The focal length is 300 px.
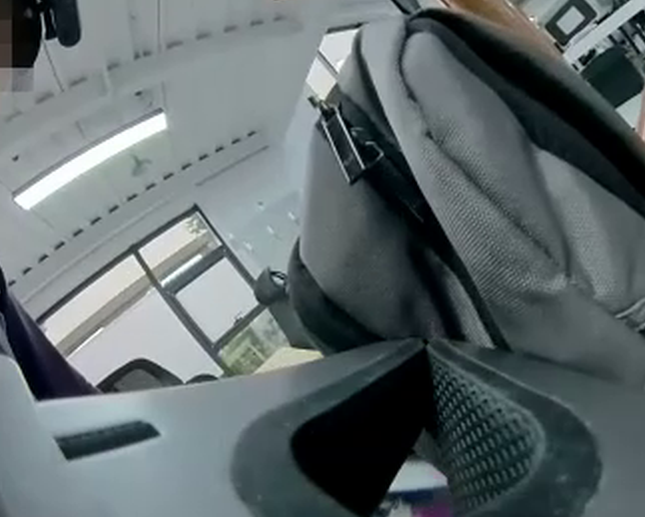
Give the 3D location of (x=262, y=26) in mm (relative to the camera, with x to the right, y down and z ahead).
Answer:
(-653, -1917, 2234)

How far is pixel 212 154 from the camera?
3.922 metres

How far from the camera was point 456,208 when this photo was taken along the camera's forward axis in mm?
95

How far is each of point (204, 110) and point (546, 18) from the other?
10.137 feet

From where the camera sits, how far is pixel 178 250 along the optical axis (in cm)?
394.8

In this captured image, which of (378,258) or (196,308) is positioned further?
(196,308)

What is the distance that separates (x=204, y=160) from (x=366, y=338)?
430.0 cm

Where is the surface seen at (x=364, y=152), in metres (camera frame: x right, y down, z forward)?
(0.015, -0.042, 0.116)

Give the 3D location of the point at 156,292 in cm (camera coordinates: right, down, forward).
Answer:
(-201.3, 44.5, 377.7)

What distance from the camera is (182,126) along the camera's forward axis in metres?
2.957

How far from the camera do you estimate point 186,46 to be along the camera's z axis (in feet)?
6.535

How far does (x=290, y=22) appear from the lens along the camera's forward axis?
7.602 feet

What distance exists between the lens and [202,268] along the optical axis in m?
4.016

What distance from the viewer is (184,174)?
382.9 centimetres

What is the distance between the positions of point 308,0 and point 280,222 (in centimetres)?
234.5

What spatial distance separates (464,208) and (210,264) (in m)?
4.232

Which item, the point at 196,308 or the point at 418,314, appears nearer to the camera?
the point at 418,314

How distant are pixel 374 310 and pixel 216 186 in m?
4.307

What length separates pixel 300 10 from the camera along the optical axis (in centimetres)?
225.0

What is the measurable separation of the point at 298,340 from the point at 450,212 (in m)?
1.751
